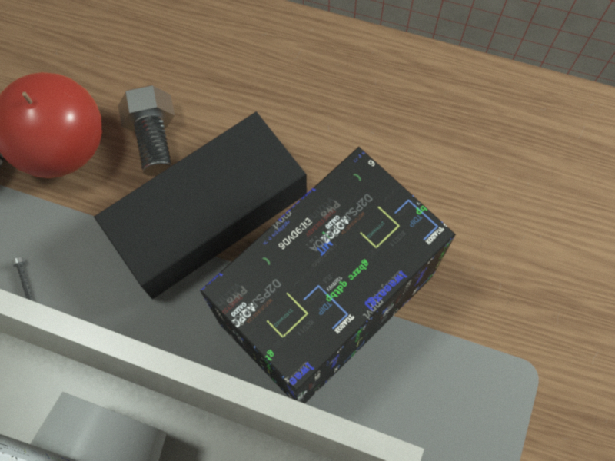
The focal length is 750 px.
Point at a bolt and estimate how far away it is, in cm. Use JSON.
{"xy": [148, 125], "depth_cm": 49.3}
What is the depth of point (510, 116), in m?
0.518
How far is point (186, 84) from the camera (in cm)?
52.8
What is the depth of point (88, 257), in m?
0.486
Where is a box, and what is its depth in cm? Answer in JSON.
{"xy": [203, 204], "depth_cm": 46.0}
